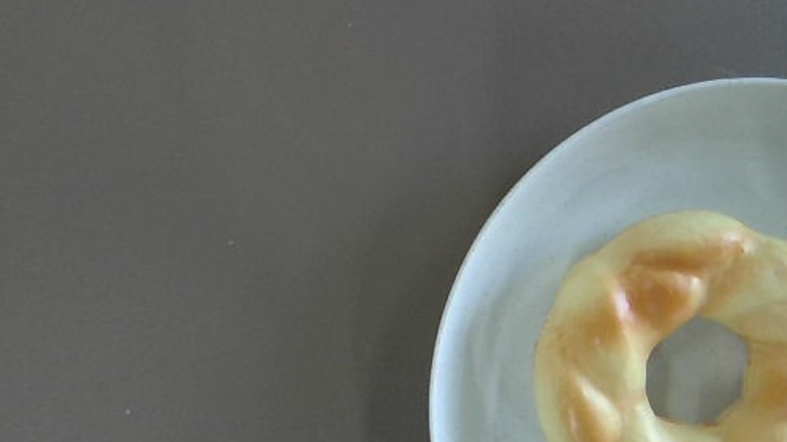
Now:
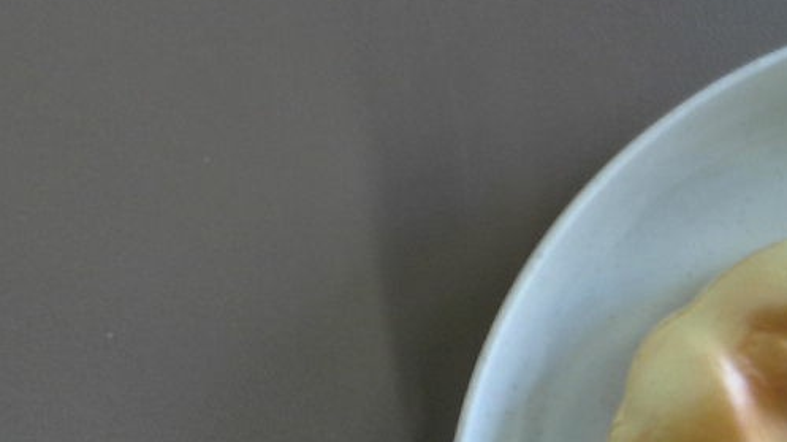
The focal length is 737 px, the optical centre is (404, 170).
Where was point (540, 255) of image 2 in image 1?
[504, 207]
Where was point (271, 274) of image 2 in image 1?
[334, 214]
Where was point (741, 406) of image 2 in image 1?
[620, 307]
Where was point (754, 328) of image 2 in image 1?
[633, 263]
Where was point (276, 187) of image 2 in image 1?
[342, 158]
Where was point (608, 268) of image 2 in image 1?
[550, 225]
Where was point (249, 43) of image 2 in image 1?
[333, 66]
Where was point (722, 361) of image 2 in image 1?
[612, 281]
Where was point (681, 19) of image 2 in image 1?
[611, 72]
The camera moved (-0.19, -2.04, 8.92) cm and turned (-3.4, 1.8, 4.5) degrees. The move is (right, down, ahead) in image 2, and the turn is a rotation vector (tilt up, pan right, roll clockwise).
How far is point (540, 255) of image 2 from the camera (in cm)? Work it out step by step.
In image 1: (504, 207)
Lens distortion: small
Corrected for the turn = (504, 207) rotated by (3.4, -1.8, -4.5) degrees = (481, 156)
Shift in y = 156 - 255 = -99 px
Pixels from centre = 156 - 170 = -14 px
Depth = (focal length × move down - pixels from centre × move ahead) / shift = (737 × (-2.04) - (-14) × 8.92) / (-99) = (-1503.48 - (-124.88)) / (-99) = -1378.6 / (-99) = 13.9 cm
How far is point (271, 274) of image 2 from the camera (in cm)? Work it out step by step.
In image 1: (334, 214)
Lens distortion: small
Corrected for the turn = (334, 214) rotated by (3.4, -1.8, -4.5) degrees = (313, 177)
Shift in y = 177 - 274 = -97 px
Pixels from centre = 177 - 170 = 7 px
Depth = (focal length × move down - pixels from centre × move ahead) / shift = (737 × (-2.04) - 7 × 8.92) / (-97) = (-1503.48 - 62.44) / (-97) = -1565.92 / (-97) = 16.1 cm
